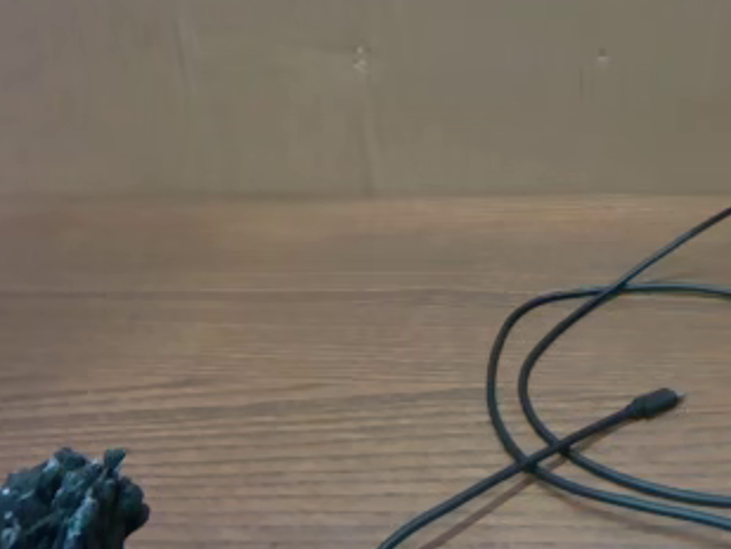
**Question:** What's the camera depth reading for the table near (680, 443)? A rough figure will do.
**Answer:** Approximately 14 inches

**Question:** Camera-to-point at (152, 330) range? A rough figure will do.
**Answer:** Approximately 20 inches

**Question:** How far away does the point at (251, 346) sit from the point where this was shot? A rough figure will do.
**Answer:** Approximately 19 inches

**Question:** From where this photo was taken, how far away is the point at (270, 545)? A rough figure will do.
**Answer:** Approximately 14 inches

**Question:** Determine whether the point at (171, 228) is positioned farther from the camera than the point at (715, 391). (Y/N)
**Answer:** Y

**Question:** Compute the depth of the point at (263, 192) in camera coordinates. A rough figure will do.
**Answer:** Approximately 27 inches

